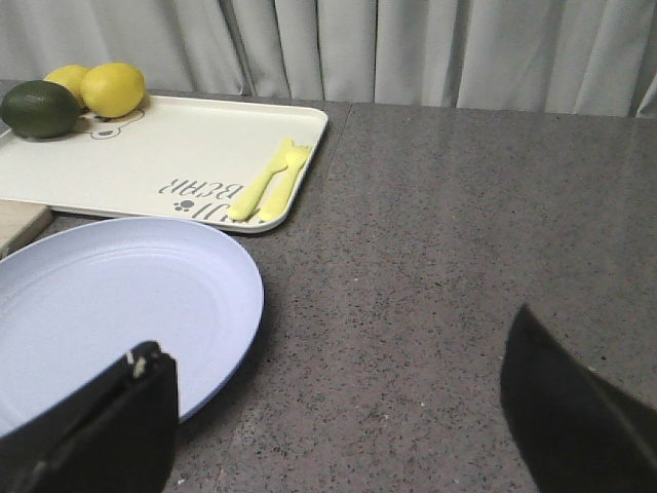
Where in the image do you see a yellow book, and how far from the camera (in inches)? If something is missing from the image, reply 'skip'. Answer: skip
Where in the image do you see a plate, and how far from the camera (in inches)? If something is missing from the image, reply 'skip'. Answer: (103, 308), 15.6 inches
